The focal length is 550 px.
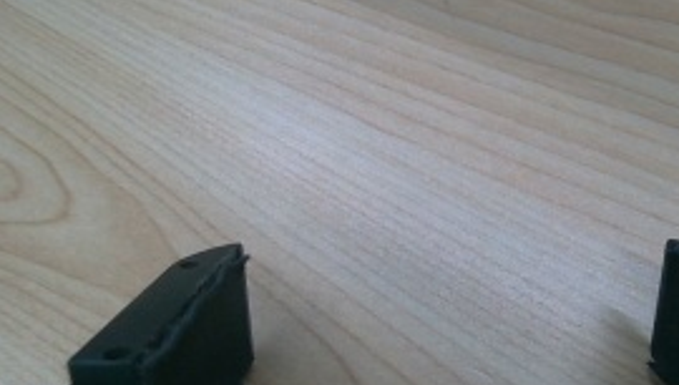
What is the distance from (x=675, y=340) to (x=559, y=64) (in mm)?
106

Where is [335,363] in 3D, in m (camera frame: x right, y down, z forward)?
(-0.001, 0.040, 0.127)

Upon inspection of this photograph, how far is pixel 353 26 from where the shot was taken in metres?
0.186

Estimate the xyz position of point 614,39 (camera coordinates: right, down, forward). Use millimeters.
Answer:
(89, -50, 171)

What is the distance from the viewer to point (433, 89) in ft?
0.551

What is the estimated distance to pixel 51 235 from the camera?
0.157 metres

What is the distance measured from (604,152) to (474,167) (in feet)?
0.125

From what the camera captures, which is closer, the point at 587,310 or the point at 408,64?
the point at 587,310

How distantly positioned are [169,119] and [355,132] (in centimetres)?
5.7

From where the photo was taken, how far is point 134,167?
6.51 inches

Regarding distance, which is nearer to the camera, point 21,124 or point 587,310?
point 587,310

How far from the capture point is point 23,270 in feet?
0.498

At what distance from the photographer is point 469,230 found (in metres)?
0.141

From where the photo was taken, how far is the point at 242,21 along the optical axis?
0.633 ft

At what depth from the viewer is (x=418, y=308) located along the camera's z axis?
13.1cm

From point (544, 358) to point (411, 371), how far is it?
1.24 inches

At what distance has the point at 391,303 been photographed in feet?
0.437

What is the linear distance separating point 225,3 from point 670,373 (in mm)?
175

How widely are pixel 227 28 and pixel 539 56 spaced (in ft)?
0.337

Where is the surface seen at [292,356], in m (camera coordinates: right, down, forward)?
(-0.011, 0.039, 0.130)
